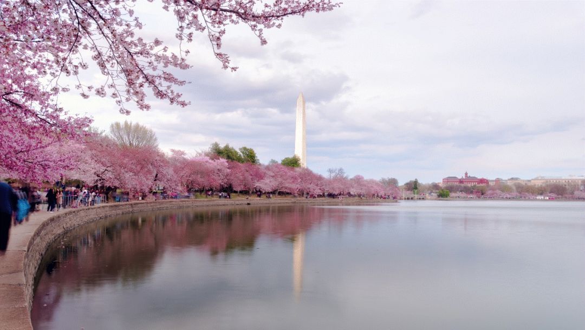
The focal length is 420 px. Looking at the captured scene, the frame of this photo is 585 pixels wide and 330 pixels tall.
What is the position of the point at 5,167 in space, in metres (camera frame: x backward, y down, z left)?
(-11.97, 0.07, 8.24)

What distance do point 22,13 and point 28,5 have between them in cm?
54

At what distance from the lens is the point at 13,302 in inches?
233

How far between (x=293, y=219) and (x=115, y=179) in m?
16.0

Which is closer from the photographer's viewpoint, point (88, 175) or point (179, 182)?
point (88, 175)

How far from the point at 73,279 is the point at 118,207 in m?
21.2

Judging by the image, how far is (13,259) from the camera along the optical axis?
8.38 m

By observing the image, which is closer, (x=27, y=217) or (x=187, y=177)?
(x=27, y=217)

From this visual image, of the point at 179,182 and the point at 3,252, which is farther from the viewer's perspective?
the point at 179,182

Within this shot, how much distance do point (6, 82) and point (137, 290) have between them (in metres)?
5.44

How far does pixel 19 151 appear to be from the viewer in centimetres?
1144

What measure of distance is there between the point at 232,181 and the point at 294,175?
53.2ft

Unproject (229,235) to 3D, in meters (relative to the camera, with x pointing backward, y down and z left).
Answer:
(-19.16, 3.24, 2.90)

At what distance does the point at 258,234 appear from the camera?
20.1 m

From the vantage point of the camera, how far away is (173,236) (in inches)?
728

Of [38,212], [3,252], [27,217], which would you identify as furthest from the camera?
[38,212]

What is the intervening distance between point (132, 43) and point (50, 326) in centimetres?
504

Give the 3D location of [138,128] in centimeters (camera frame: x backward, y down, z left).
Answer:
(-5844, -512, 2158)

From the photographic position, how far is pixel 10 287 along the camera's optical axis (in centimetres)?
662

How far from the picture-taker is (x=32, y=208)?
754 inches

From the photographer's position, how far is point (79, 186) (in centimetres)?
3759

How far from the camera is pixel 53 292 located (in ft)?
29.9

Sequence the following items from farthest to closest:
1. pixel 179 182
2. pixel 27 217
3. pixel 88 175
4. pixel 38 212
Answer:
pixel 179 182 → pixel 88 175 → pixel 38 212 → pixel 27 217
